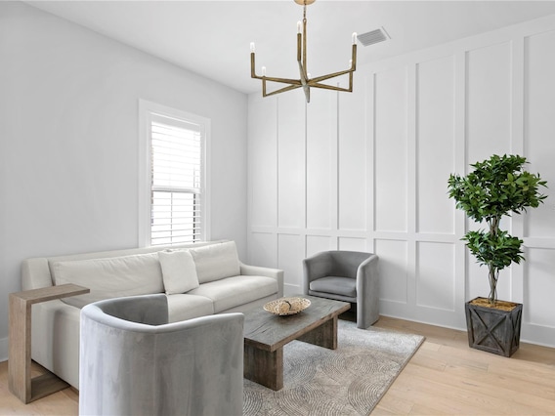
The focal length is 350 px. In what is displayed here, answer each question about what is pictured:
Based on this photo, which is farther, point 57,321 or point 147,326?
point 57,321

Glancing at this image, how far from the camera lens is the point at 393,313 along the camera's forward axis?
13.1ft

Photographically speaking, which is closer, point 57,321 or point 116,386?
point 116,386

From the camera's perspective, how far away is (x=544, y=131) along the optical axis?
3.19 meters

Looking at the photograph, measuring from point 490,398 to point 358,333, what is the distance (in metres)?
1.27

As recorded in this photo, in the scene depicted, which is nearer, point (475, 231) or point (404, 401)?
point (404, 401)

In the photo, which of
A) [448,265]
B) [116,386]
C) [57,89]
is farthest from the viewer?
[448,265]

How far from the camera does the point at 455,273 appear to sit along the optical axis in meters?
3.62

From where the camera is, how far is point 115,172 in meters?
3.55

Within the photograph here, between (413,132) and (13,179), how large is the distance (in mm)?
3802

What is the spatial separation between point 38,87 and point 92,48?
67cm

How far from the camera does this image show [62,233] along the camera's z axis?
312 cm

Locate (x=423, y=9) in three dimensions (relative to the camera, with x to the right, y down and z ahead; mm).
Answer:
(1250, -1702, 3034)

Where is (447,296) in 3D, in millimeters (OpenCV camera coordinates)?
(1757, 917, 3679)

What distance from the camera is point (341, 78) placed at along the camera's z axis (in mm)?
4290

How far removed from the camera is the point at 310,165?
181 inches

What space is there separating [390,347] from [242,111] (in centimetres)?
364

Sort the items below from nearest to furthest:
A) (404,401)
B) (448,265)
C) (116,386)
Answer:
(116,386), (404,401), (448,265)

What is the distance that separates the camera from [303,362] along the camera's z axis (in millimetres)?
2799

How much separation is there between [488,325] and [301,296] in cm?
161

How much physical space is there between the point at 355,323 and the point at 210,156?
2.68m

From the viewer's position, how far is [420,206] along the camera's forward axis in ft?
12.5

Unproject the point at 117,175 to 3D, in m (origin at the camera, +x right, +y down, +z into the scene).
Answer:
(-1.62, -0.33, 3.56)
